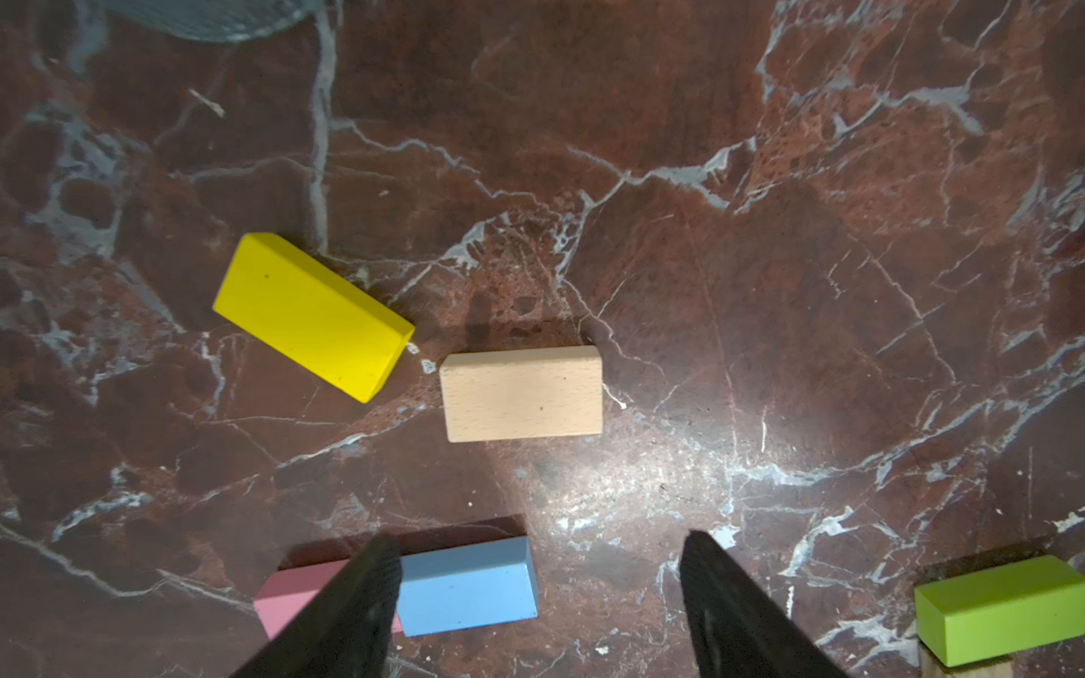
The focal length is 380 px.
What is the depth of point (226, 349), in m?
0.152
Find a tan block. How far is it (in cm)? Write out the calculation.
Location: (514, 394)
Opposite edges: (443, 398), (601, 389)
Apparent size = sqrt((601 - 443)^2 + (398 - 389)^2) = 158 px
Physical size: about 5.9 cm
Distance = focal length * physical size / apparent size = 380 * 5.9 / 158 = 14.2 cm
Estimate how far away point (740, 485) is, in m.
0.166
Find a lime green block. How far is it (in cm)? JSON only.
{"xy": [981, 615], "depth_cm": 16.4}
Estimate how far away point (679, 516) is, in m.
0.170
